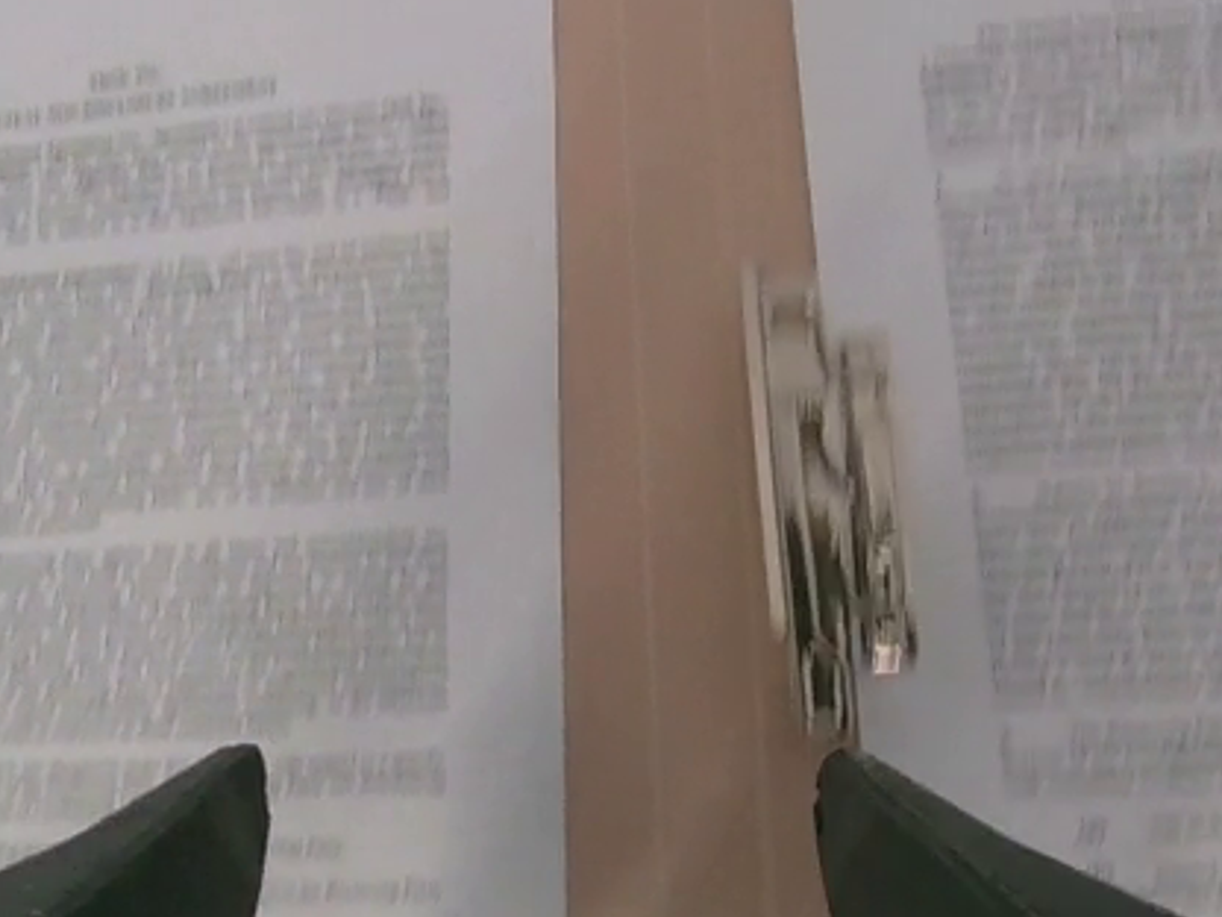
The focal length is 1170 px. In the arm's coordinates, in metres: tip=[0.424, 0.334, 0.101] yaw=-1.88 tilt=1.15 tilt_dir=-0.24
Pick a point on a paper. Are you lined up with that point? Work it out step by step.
Paper: at (133, 457)
Going straight down, the gripper lands at: (621, 812)
Gap right in the picture ≈ -0.108 m
Gap up in the picture ≈ 0.081 m
Picture right, in the arm's axes = (cos(yaw), sin(yaw)) = (cos(-1.88), sin(-1.88)) = (-0.304, -0.953)
Picture up, in the arm's axes = (-sin(yaw), cos(yaw)) = (0.953, -0.304)
Move = gap right * picture right + gap up * picture up = -0.108 * (-0.304, -0.953) + 0.081 * (0.953, -0.304) = (0.110, 0.078) m
New position = tip + move = (0.424, 0.334) + (0.110, 0.078) = (0.534, 0.412) m
Length of the move = sqrt(0.110^2 + 0.078^2) = 0.135 m
Lined up (within 0.02 m)? 0.135 >= 0.02, so no
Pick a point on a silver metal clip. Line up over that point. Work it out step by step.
Silver metal clip: at (818, 392)
Going straight down, the gripper lands at: (621, 812)
Gap right in the picture ≈ 0.043 m
Gap up in the picture ≈ 0.086 m
Picture right, in the arm's axes = (cos(yaw), sin(yaw)) = (cos(-1.88), sin(-1.88)) = (-0.304, -0.953)
Picture up, in the arm's axes = (-sin(yaw), cos(yaw)) = (0.953, -0.304)
Move = gap right * picture right + gap up * picture up = 0.043 * (-0.304, -0.953) + 0.086 * (0.953, -0.304) = (0.069, -0.067) m
New position = tip + move = (0.424, 0.334) + (0.069, -0.067) = (0.493, 0.267) m
Length of the move = sqrt(0.069^2 + (-0.067)^2) = 0.096 m
Lined up already (within 0.02 m)? 0.096 >= 0.02, so no
